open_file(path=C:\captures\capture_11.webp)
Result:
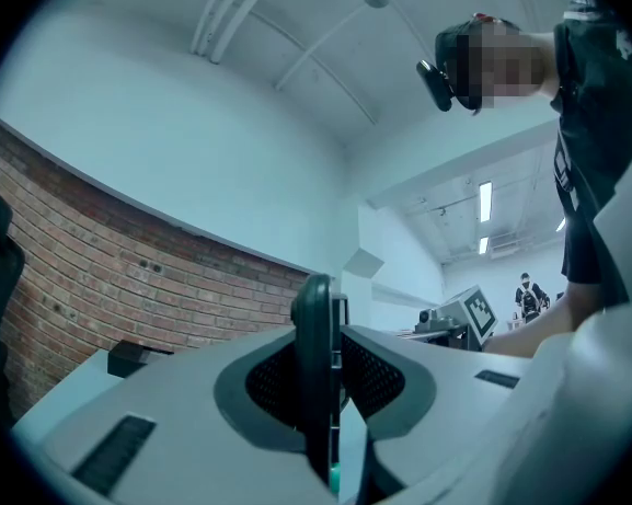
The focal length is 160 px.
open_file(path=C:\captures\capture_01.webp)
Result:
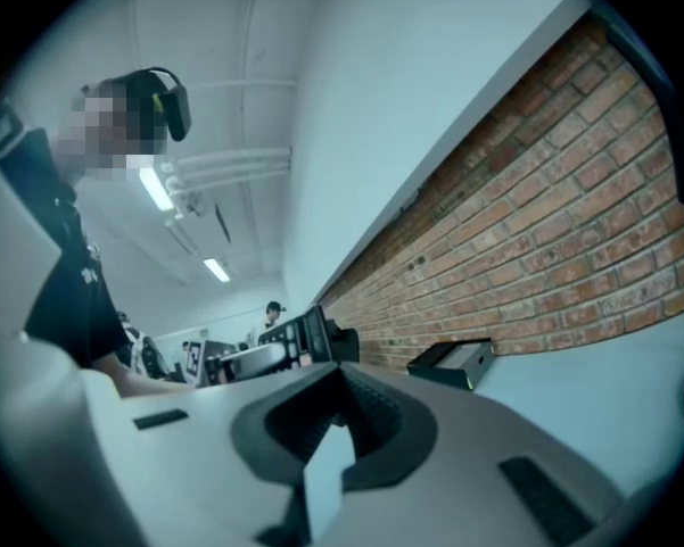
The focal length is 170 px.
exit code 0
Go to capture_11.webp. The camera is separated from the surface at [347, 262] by 1.18 metres.
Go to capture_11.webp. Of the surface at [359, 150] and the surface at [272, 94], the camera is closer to the surface at [272, 94].
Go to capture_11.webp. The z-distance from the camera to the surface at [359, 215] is 1.25 metres.
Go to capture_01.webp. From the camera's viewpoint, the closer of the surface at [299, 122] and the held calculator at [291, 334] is the held calculator at [291, 334].
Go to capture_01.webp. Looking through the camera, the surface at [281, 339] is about 0.20 metres away.
